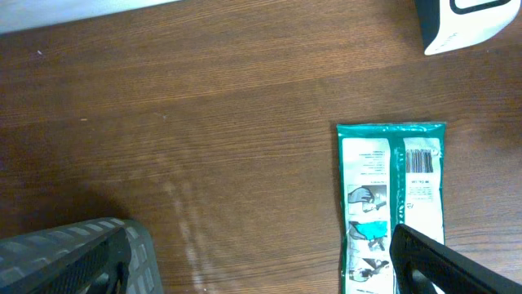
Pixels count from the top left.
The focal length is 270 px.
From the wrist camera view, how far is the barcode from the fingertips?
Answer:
326mm
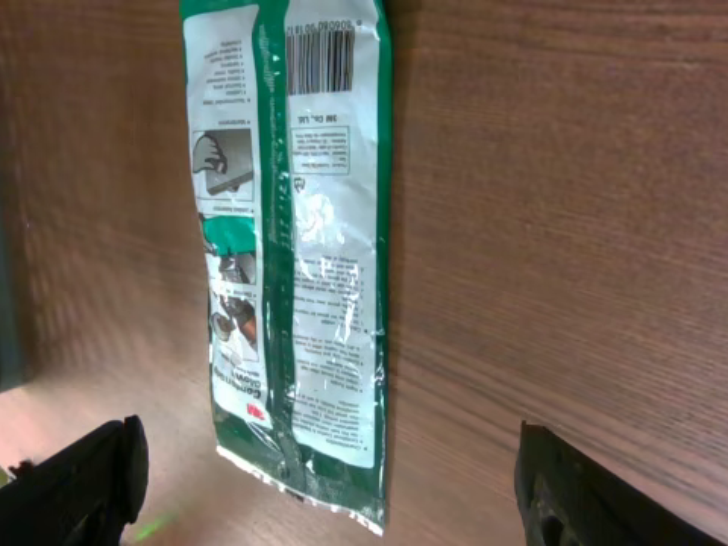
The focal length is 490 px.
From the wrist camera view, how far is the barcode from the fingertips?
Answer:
196mm
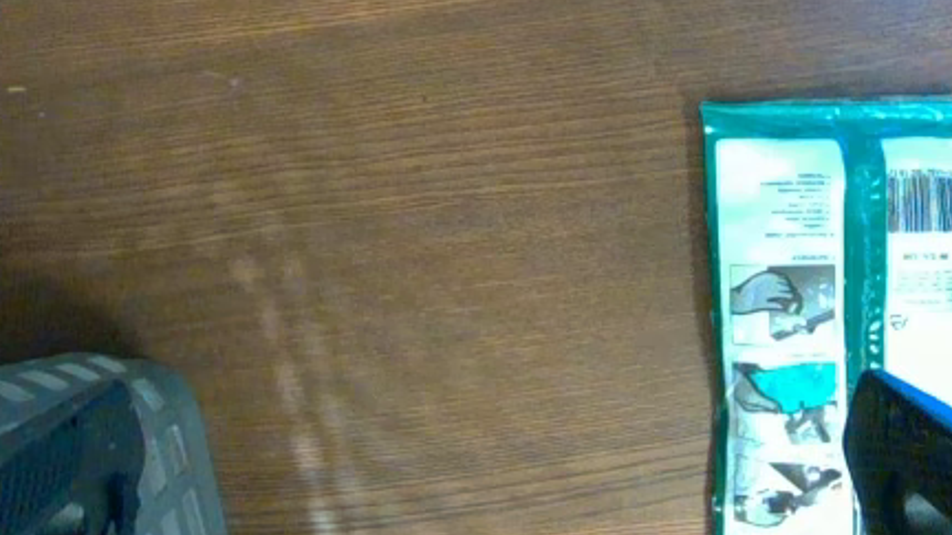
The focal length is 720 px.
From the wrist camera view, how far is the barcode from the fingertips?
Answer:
326mm
